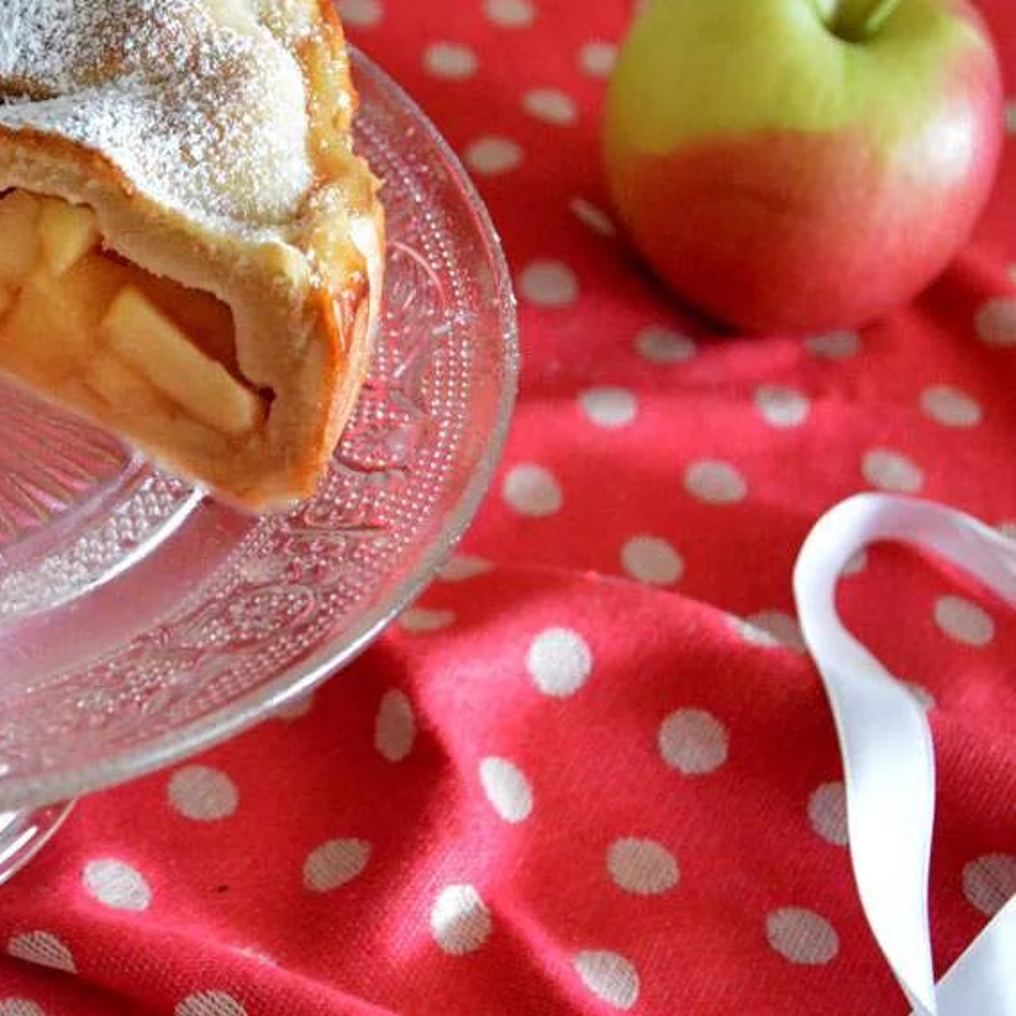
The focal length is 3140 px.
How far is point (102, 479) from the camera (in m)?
0.530
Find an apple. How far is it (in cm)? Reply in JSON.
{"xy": [802, 127], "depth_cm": 60.3}
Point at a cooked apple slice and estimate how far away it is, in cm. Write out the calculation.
Pixel: (179, 365)
Opposite edges: (111, 308), (254, 429)
Size in pixels = √((254 − 111)² + (429 − 308)²) = 187 px
Real size ≈ 3.1 cm
Distance from the camera = focal length × real size / size in pixels = 3140 × 3.1 / 187 = 52.1 cm
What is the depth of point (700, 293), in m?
0.629
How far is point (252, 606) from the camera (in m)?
0.492
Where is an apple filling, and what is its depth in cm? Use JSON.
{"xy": [38, 299], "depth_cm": 53.4}
